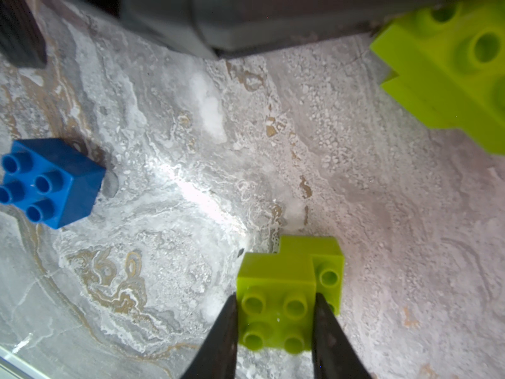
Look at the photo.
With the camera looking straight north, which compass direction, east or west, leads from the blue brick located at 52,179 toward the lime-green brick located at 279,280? East
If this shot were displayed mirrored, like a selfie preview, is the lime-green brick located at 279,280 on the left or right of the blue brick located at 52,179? Left
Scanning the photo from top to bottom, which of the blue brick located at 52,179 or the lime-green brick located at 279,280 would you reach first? The blue brick
